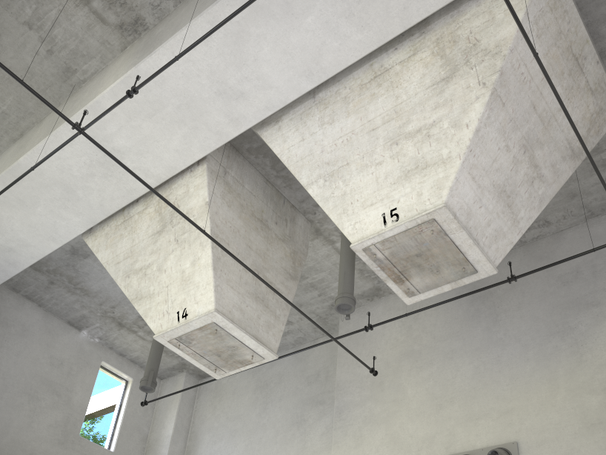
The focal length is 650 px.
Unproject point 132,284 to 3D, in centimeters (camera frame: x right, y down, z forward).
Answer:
(-236, 79, 891)

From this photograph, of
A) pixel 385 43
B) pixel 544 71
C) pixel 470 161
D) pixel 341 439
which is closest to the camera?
pixel 544 71

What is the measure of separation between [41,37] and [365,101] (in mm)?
4200

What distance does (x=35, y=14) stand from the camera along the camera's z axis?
8242 mm

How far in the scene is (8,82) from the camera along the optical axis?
8.99 meters

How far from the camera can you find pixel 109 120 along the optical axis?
8351 millimetres

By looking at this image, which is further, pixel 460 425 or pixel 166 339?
pixel 460 425

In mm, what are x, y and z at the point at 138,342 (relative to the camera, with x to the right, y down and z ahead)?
(-3484, 2420, 13473)

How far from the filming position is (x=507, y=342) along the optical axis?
31.1 feet

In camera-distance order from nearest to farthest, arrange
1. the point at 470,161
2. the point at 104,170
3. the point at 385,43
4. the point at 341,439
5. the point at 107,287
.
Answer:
the point at 470,161, the point at 385,43, the point at 104,170, the point at 341,439, the point at 107,287

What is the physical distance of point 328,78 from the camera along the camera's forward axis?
7.69 meters

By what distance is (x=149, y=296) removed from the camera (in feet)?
28.2

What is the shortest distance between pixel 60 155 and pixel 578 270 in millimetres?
7435

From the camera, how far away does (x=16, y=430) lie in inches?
444

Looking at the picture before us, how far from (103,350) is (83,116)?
795cm

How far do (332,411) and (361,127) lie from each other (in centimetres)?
591

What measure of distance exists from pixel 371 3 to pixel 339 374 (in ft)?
20.9

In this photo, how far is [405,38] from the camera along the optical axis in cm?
746

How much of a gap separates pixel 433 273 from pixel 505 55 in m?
2.24

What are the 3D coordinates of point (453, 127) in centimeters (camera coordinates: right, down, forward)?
(148, -96, 666)

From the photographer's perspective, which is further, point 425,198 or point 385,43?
point 385,43

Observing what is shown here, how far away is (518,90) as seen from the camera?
675 centimetres

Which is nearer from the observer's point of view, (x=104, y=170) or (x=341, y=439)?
(x=104, y=170)
